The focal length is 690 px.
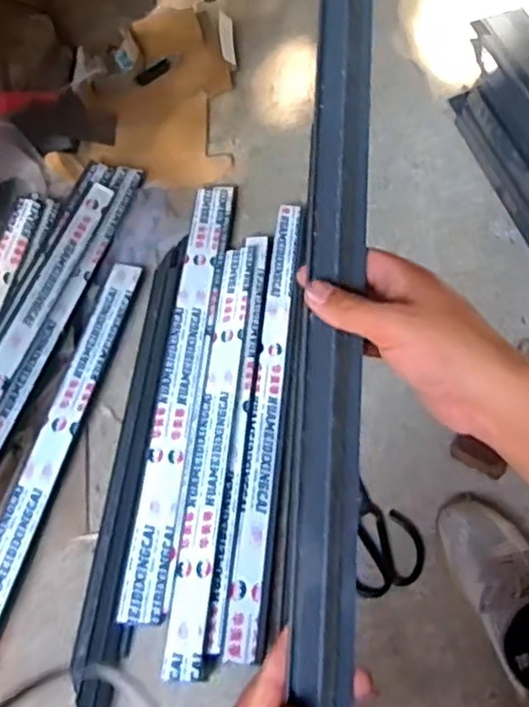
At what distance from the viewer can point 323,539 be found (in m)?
0.463

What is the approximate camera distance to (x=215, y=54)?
4.945 ft

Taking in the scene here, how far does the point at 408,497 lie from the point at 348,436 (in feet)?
1.985

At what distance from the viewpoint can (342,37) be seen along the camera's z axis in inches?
19.07

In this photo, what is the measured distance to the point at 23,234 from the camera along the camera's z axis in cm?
125.2

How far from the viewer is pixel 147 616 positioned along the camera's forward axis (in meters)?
1.007

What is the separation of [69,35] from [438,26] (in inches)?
34.63

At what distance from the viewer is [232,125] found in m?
1.431

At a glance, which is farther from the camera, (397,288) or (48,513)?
(48,513)

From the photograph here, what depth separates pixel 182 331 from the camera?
3.859 ft

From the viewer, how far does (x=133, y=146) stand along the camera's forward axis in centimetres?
139.3

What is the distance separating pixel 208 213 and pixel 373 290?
0.847 meters

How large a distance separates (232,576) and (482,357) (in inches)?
26.87

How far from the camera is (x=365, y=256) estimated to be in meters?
0.476

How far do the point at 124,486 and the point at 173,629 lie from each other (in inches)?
8.31

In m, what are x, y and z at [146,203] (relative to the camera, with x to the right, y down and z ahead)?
(-0.225, -0.300, 1.337)

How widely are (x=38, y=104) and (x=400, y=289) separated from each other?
1.247 m

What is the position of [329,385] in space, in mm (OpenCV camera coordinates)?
(46, 18, 470)

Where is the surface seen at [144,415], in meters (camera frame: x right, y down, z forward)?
(-0.181, 0.085, 1.123)

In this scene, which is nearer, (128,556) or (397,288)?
(397,288)
